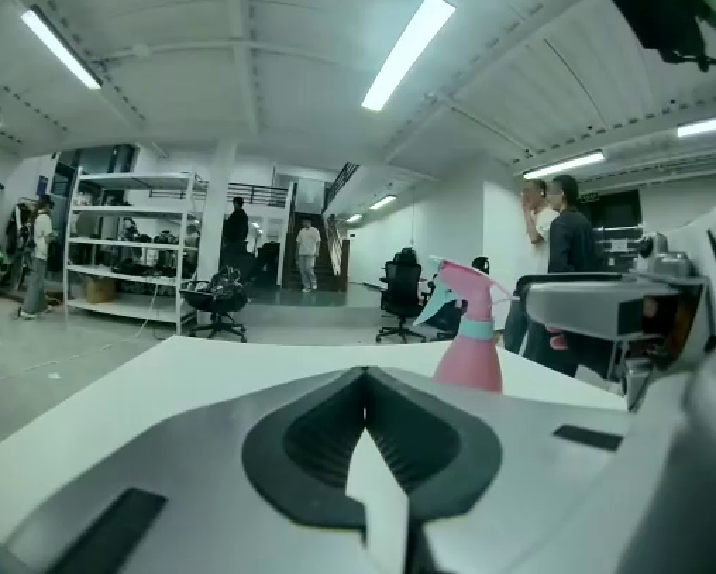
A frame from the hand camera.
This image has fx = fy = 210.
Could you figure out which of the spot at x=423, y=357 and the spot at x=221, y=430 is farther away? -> spot at x=423, y=357
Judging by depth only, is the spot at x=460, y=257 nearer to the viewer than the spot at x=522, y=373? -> No.
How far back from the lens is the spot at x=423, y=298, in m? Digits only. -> 3.15
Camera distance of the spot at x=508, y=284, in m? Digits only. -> 3.06
